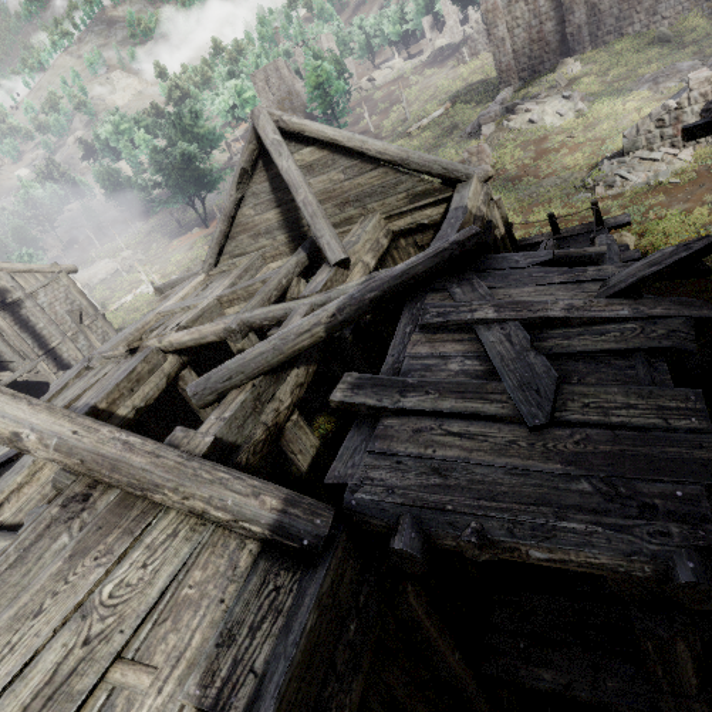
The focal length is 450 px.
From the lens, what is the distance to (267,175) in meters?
12.0

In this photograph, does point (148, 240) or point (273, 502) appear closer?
point (273, 502)

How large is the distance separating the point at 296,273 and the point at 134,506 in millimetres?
7706

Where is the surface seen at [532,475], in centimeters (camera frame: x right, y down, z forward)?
(141, 95, 362)

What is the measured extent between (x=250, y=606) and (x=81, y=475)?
6.55ft

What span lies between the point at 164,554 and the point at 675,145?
21604 millimetres

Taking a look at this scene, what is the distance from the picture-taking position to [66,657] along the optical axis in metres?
2.88

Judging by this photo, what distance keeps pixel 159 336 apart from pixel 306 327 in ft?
19.5

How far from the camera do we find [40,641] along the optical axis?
296 centimetres

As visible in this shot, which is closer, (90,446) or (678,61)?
(90,446)

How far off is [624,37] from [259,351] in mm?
37942

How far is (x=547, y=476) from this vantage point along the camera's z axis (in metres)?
3.57

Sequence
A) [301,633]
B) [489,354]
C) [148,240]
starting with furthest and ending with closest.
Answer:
[148,240] > [489,354] > [301,633]

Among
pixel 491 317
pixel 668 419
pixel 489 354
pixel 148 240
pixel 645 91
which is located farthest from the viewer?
pixel 148 240

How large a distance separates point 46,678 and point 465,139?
3206 centimetres

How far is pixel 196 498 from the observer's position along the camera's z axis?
3.62 m

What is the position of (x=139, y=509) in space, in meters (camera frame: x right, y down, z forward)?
(-1.79, 1.28, 3.82)

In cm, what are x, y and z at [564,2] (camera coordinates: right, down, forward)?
(1414, -2393, 3044)

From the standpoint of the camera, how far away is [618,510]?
3209 millimetres

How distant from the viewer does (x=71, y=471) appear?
388 centimetres

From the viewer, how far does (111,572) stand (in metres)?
3.36

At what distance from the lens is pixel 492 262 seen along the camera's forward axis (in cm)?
666
